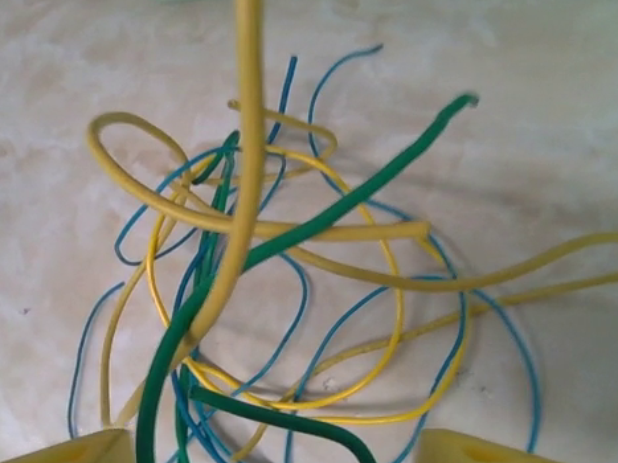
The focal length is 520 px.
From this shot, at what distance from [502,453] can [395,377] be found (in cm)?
12.6

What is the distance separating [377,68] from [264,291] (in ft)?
0.379

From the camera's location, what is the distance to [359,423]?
0.198 meters

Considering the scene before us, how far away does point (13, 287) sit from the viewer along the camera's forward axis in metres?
0.280

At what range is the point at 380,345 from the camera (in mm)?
208

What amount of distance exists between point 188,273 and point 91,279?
0.060m

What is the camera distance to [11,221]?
0.969 feet

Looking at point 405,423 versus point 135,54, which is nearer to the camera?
point 405,423

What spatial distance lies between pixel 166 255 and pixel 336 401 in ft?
0.361

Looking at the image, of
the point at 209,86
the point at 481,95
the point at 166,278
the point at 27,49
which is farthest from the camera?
the point at 27,49

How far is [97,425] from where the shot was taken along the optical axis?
238 mm

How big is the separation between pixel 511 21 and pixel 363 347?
0.153 metres

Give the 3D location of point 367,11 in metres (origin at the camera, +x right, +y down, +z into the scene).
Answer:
(0.028, -0.106, 0.258)

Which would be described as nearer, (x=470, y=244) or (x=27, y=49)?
(x=470, y=244)

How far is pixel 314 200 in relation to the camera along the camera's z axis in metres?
0.237

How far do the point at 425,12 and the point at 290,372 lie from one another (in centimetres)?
17.4

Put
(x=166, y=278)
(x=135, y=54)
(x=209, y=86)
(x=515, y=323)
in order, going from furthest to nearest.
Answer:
(x=135, y=54) > (x=209, y=86) > (x=166, y=278) > (x=515, y=323)

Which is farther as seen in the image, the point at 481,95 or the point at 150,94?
the point at 150,94

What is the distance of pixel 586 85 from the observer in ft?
0.704

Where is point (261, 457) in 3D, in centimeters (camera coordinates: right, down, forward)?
(-2.0, 9.4, 21.0)

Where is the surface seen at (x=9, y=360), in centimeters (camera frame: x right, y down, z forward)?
(-16.2, 7.0, 26.6)

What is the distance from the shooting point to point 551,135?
0.213 metres

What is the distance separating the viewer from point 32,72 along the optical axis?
0.327 m
